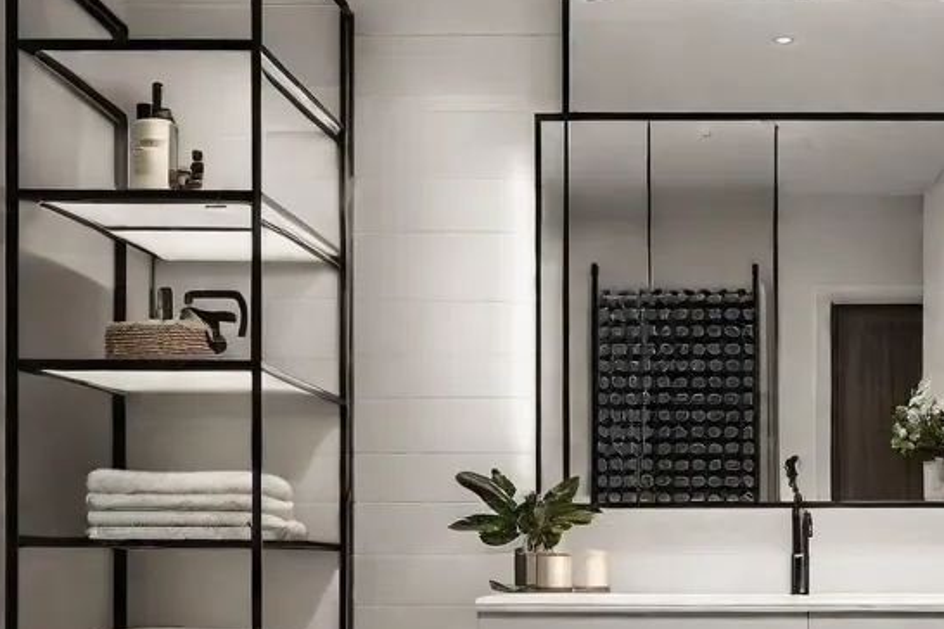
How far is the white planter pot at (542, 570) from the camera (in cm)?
323.4
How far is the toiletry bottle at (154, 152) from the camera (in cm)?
285.2
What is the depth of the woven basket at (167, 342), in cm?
282.6
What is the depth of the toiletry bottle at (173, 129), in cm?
289.3
